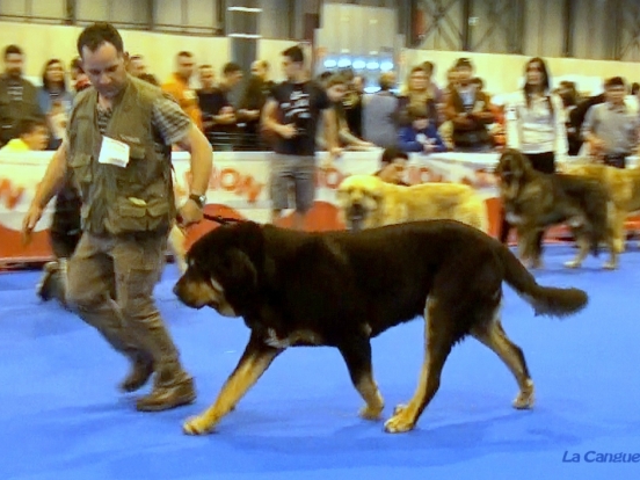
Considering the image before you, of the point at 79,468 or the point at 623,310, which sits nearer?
the point at 79,468

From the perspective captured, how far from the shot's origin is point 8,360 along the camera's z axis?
5.30m

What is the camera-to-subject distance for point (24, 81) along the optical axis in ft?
28.6

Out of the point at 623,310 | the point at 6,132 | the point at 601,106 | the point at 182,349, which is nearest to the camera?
the point at 182,349

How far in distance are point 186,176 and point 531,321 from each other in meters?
3.64

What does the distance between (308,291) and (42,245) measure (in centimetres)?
519

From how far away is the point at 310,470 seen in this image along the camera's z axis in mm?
3616

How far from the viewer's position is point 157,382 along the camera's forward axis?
4.36 metres

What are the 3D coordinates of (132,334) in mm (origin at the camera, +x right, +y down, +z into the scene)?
(-880, 444, 4319)

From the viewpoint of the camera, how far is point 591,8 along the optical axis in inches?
998

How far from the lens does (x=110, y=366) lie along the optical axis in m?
5.14

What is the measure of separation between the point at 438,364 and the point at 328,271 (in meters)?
0.65

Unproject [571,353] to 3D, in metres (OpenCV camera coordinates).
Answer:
(1.52, 0.69, 5.56)

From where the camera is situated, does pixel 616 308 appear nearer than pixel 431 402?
No

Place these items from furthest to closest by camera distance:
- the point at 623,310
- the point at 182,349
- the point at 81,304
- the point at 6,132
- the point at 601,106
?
1. the point at 601,106
2. the point at 6,132
3. the point at 623,310
4. the point at 182,349
5. the point at 81,304

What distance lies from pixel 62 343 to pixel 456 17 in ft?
63.1

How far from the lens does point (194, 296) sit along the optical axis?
151 inches

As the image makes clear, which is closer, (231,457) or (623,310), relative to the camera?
(231,457)

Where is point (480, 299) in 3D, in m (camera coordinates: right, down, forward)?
(0.71, 0.27, 4.07)

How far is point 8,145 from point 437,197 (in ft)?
12.6

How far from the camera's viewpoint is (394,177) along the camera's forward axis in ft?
27.1

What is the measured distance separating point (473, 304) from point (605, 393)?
1134mm

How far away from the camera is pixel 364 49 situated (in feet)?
67.3
